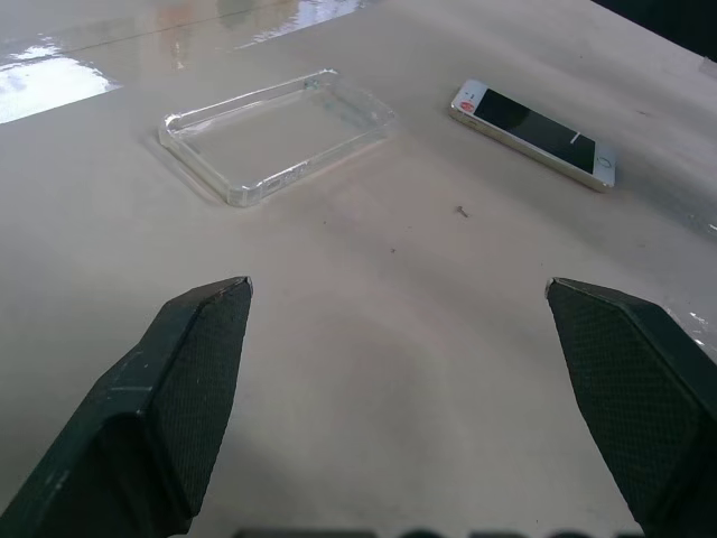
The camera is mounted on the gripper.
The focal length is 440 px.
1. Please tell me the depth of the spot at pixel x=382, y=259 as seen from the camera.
about 17.6 cm
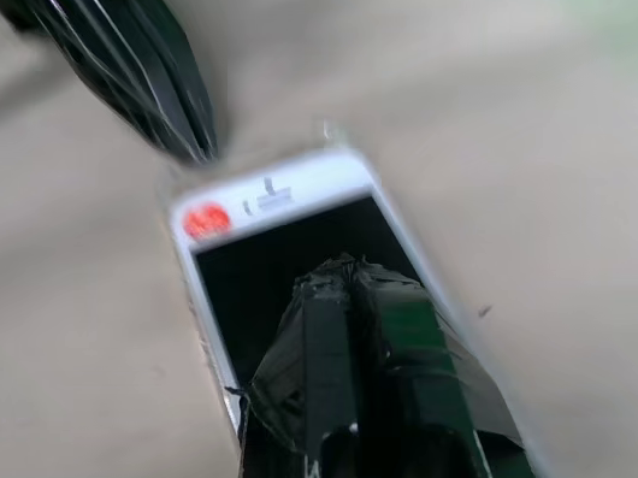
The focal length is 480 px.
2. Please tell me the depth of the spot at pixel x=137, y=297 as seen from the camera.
about 12.2 cm
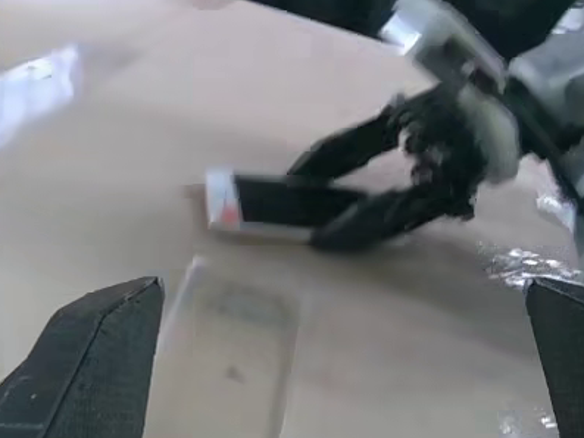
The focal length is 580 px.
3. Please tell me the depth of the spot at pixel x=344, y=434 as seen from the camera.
about 20.4 cm
